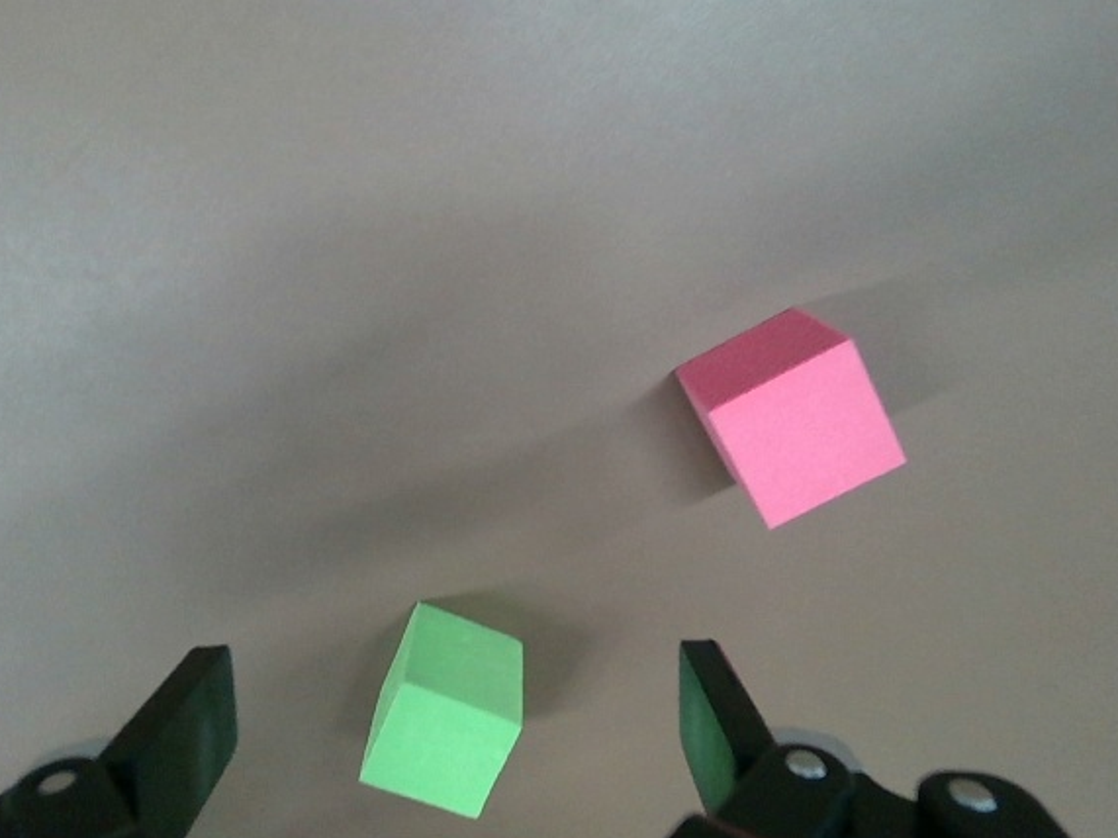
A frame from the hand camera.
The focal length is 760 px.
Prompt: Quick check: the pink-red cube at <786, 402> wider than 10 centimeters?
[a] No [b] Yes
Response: a

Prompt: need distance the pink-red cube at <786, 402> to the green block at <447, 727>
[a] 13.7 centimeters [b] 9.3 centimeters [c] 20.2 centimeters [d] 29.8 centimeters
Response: c

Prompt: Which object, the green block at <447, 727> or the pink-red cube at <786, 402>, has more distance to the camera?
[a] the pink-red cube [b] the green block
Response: b

